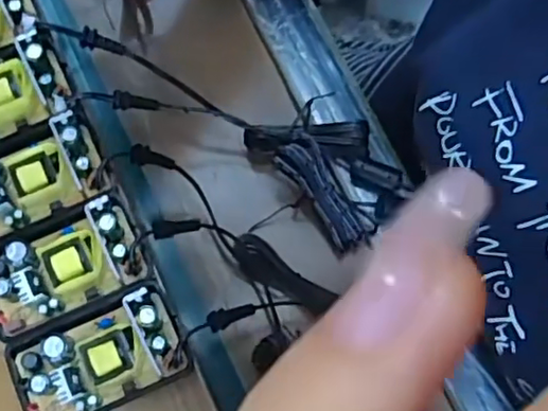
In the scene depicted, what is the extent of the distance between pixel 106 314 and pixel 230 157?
0.141m

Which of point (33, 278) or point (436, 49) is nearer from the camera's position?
point (33, 278)

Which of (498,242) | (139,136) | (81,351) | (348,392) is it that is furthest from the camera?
(139,136)

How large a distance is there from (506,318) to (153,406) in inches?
6.95

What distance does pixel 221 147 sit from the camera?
1.355ft

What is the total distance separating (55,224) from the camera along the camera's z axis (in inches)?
12.62

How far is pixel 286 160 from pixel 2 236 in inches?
5.96

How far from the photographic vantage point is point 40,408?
0.969 feet

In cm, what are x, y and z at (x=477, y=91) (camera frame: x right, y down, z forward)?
(9.4, -5.3, 32.2)

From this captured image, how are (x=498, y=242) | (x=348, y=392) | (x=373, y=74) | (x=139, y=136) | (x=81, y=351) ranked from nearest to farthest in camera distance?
(x=348, y=392), (x=81, y=351), (x=498, y=242), (x=139, y=136), (x=373, y=74)

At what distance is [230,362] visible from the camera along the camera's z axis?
360 millimetres

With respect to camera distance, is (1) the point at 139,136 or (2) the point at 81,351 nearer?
(2) the point at 81,351

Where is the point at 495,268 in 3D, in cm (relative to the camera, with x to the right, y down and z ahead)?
(10.8, 3.1, 33.3)

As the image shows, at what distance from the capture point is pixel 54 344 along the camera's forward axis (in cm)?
28.8

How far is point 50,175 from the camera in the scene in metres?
0.321

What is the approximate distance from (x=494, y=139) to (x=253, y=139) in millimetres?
129

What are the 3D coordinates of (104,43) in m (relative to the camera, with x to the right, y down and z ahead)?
(-0.090, -0.085, 0.346)

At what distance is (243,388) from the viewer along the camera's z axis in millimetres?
351

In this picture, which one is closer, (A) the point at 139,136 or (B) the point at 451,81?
(B) the point at 451,81

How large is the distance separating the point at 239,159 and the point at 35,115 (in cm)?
12.8

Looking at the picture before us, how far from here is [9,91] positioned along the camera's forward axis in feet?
1.074

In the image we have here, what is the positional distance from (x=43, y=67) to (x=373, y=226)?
0.196 metres

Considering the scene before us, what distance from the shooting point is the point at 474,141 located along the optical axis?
326mm
